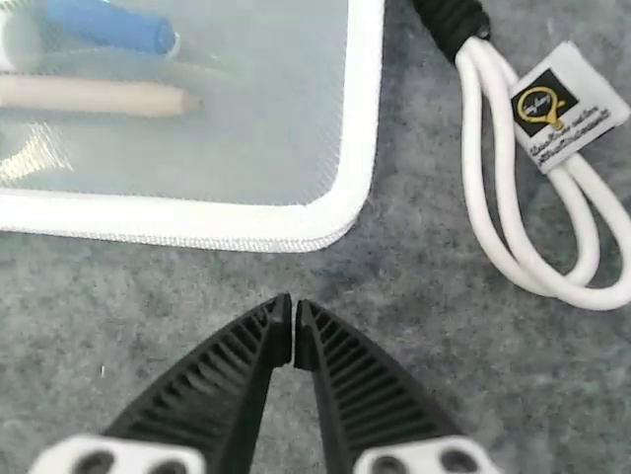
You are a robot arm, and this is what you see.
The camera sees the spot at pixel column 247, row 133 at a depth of 16cm.
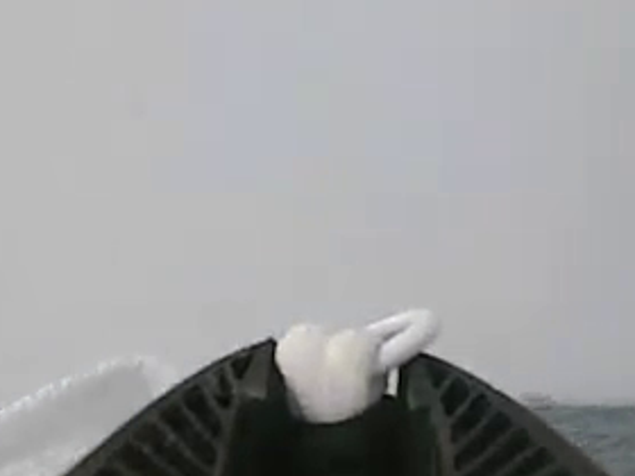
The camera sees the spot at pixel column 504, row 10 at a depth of 38cm.
